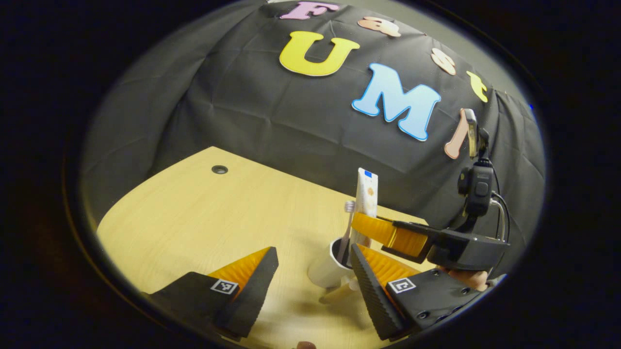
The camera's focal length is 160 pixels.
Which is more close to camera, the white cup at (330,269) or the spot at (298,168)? The white cup at (330,269).
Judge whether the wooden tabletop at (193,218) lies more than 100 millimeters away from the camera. Yes.
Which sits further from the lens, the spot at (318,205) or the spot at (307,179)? The spot at (307,179).
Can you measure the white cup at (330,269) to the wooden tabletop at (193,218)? 304 millimeters.
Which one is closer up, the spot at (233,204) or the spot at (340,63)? The spot at (233,204).
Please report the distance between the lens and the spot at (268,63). 538 millimeters.
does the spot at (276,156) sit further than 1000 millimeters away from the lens No.
